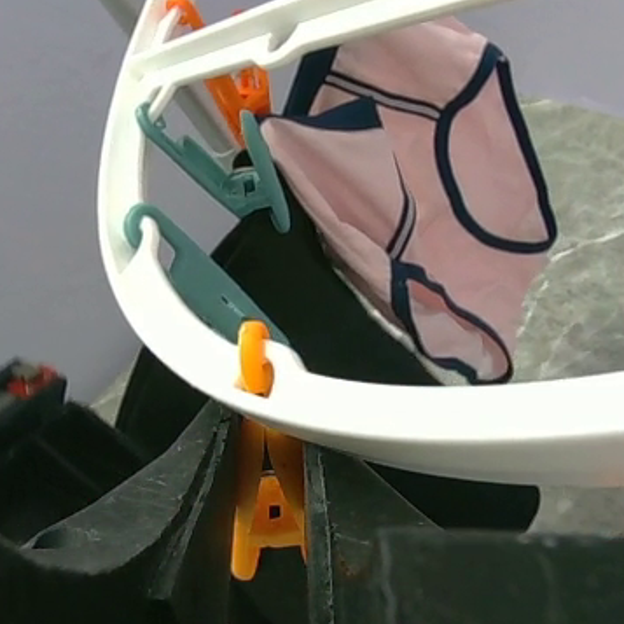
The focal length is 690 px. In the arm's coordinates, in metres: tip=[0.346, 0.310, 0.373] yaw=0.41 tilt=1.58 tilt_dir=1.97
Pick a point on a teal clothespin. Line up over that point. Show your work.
Teal clothespin: at (210, 294)
Spot straight below the gripper: (272, 412)
Offset right in the image ≈ -0.014 m
Offset up in the image ≈ 0.035 m
Image right, in the arm's axes = (cos(yaw), sin(yaw)) = (cos(0.41), sin(0.41)) = (0.917, 0.399)
Image up, in the arm's axes = (-sin(yaw), cos(yaw)) = (-0.399, 0.917)
Move = offset right · image right + offset up · image up = -0.014 · (0.917, 0.399) + 0.035 · (-0.399, 0.917) = (-0.027, 0.027) m
Goal = tip + move = (0.346, 0.310) + (-0.027, 0.027) = (0.319, 0.337) m
Length of the move = √((-0.027)² + 0.027²) = 0.038 m
Already lined up (within 0.02 m)? 0.038 ≥ 0.02, so no
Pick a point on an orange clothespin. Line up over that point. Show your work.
Orange clothespin: at (270, 521)
Spot straight below the gripper: (272, 412)
Offset right in the image ≈ -0.002 m
Offset up in the image ≈ -0.023 m
Image right, in the arm's axes = (cos(yaw), sin(yaw)) = (cos(0.41), sin(0.41)) = (0.917, 0.399)
Image up, in the arm's axes = (-sin(yaw), cos(yaw)) = (-0.399, 0.917)
Move = offset right · image right + offset up · image up = -0.002 · (0.917, 0.399) + (-0.023) · (-0.399, 0.917) = (0.007, -0.022) m
Goal = tip + move = (0.346, 0.310) + (0.007, -0.022) = (0.353, 0.288) m
Length of the move = √(0.007² + (-0.022)²) = 0.023 m
Already lined up (within 0.02 m)? 0.023 ≥ 0.02, so no
